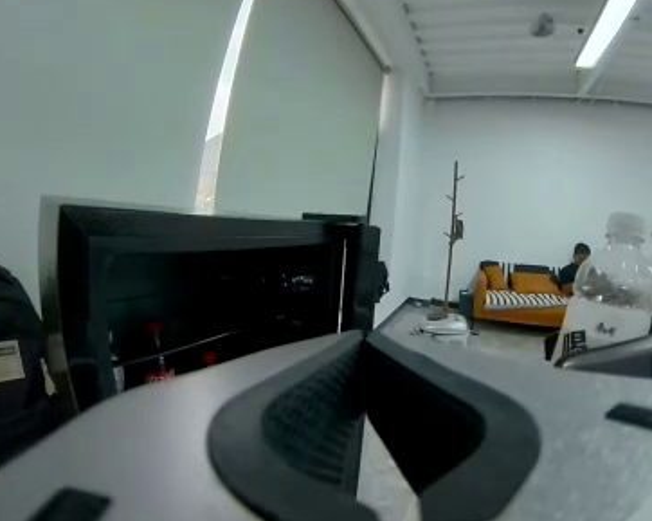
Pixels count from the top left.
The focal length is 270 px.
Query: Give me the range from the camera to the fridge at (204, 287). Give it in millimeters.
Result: about 615 millimeters
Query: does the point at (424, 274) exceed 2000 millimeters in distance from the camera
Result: yes
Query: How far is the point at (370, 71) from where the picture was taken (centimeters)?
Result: about 202.1 centimeters
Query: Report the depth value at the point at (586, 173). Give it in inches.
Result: about 86.7 inches
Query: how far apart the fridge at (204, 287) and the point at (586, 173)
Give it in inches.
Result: about 149.1 inches
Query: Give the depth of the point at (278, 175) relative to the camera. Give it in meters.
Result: about 1.354 meters
